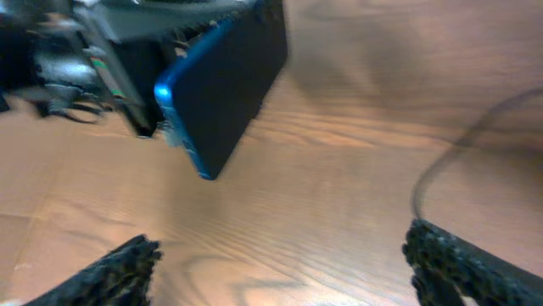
lateral move to align with the phone at (212, 88) - 3.3 centimeters left
remaining TCP advance to the phone at (212, 88) - 8.6 centimeters
Image vertical correction to aim the jaws at the phone at (212, 88) - up
